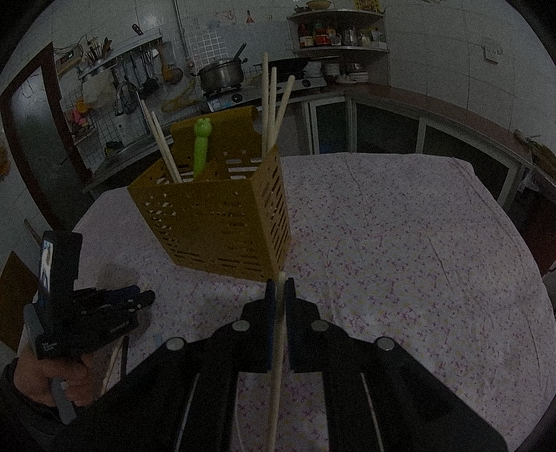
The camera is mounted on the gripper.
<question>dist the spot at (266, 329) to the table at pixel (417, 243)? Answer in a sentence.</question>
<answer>The table at pixel (417, 243) lies at a distance from the spot at (266, 329) of about 23.7 centimeters.</answer>
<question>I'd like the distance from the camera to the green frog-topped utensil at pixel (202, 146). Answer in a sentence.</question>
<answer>The camera sees the green frog-topped utensil at pixel (202, 146) at a depth of 19.4 centimeters.</answer>
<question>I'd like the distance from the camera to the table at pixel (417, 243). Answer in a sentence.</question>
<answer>Relative to the camera, the table at pixel (417, 243) sits at a depth of 23.0 centimeters.</answer>
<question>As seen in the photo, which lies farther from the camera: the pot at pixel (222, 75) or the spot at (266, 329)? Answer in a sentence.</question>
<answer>Given the pot at pixel (222, 75) and the spot at (266, 329), the farther one from the lens is the pot at pixel (222, 75).</answer>
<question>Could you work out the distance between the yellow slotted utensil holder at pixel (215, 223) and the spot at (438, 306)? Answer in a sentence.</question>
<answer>The yellow slotted utensil holder at pixel (215, 223) and the spot at (438, 306) are 23.9 centimeters apart.</answer>
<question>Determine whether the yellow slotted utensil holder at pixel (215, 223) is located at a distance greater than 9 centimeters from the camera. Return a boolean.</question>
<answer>true</answer>
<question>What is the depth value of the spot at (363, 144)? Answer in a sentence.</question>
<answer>The depth of the spot at (363, 144) is 123.9 centimeters.</answer>
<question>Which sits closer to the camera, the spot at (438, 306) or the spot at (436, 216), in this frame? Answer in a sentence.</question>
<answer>Comparing the spot at (438, 306) and the spot at (436, 216), the smaller distance from the camera belongs to the spot at (438, 306).</answer>
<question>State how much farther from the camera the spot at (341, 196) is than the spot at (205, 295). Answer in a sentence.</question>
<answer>Along the depth axis, the spot at (341, 196) lies beyond the spot at (205, 295) by 9.1 centimeters.</answer>
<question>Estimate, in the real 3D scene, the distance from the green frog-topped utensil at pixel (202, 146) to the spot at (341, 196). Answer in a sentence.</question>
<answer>As the crow flies, the green frog-topped utensil at pixel (202, 146) to the spot at (341, 196) is 21.8 centimeters.</answer>
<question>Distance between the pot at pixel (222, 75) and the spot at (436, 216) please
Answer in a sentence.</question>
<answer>The estimated distance from the spot at (436, 216) to the pot at pixel (222, 75) is 112.7 centimeters.</answer>
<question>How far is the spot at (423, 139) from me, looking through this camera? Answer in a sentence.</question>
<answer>From the lens, the spot at (423, 139) is about 78.7 centimeters away.</answer>
